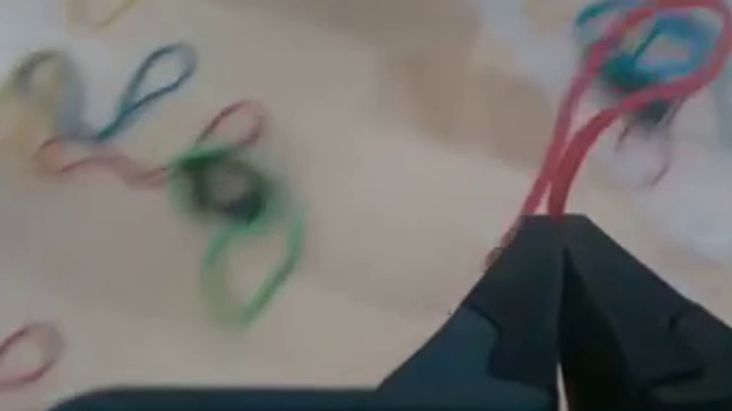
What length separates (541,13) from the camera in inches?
14.78

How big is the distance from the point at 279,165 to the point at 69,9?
0.19 meters

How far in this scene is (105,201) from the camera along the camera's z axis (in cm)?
43.8

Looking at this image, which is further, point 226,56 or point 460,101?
point 226,56

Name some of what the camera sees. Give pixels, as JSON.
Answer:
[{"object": "red rubber band", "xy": [624, 90]}]

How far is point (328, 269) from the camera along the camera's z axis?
15.20 inches

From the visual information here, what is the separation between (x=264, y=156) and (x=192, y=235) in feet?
0.20

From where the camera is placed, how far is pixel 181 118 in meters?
0.43

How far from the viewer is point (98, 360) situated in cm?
41.8

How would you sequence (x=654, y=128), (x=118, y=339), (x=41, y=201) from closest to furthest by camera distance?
1. (x=654, y=128)
2. (x=118, y=339)
3. (x=41, y=201)

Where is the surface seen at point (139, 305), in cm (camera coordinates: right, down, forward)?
(-12.3, 5.4, 41.7)

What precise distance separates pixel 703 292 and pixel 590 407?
27.9 cm

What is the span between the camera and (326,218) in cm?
39.2

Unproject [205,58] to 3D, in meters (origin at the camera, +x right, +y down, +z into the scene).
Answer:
(-0.096, -0.090, 0.437)

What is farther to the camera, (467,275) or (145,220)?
(145,220)

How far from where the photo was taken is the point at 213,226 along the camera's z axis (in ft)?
1.35

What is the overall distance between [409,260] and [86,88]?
23.7 cm

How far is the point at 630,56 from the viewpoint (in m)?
0.35
